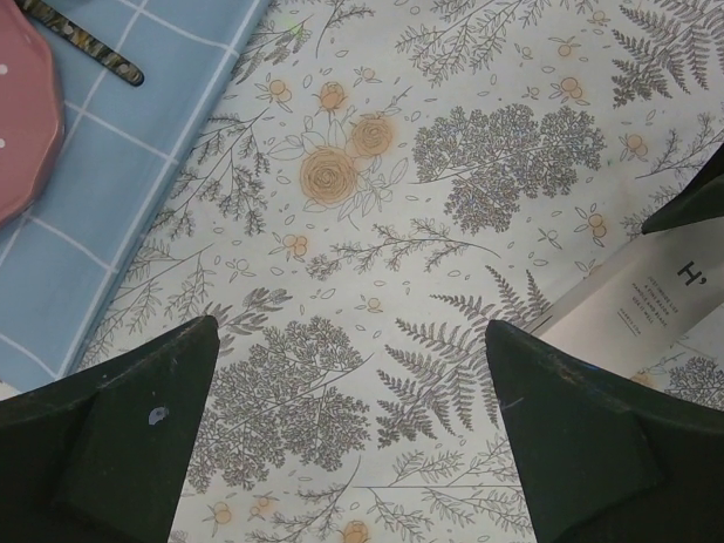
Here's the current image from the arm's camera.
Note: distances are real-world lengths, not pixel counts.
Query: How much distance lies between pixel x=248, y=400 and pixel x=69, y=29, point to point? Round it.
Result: I'd say 28 cm.
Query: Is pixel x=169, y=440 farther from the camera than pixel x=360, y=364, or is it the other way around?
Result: I think pixel x=360, y=364.
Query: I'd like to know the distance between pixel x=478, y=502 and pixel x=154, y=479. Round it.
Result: The distance is about 27 cm.
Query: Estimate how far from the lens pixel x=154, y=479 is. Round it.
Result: Depth: 10 cm.
